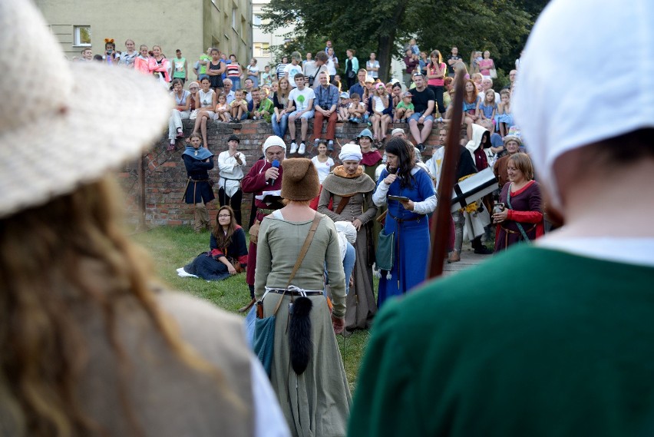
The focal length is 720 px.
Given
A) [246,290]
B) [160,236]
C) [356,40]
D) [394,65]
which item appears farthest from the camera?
[394,65]

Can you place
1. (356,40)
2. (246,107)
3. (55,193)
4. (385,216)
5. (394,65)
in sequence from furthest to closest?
(394,65)
(356,40)
(246,107)
(385,216)
(55,193)

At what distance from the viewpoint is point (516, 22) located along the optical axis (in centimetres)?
3083

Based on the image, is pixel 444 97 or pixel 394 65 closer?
pixel 444 97

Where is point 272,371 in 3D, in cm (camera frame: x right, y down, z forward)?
(-38, 105, 496)

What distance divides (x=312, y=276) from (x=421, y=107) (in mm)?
11495

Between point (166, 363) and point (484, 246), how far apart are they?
447 inches

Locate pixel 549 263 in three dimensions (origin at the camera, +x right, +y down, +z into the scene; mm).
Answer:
(343, 69, 1106)

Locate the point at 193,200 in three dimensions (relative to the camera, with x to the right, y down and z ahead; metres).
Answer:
(-2.76, -0.37, 14.89)

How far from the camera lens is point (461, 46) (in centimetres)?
2953

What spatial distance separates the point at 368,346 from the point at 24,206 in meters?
0.59

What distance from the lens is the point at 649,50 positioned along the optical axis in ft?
3.49

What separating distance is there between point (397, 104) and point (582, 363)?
52.0 feet

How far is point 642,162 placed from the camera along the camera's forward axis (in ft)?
3.51

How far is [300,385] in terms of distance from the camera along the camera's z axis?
499cm

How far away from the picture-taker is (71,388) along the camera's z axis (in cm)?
108

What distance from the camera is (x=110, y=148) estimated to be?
1096mm

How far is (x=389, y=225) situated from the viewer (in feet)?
25.1

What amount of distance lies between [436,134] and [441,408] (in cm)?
1465

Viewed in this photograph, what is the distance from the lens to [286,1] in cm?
3128

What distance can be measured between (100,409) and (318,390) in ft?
13.4

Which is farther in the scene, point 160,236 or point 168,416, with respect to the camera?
point 160,236

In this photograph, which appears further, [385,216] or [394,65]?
[394,65]
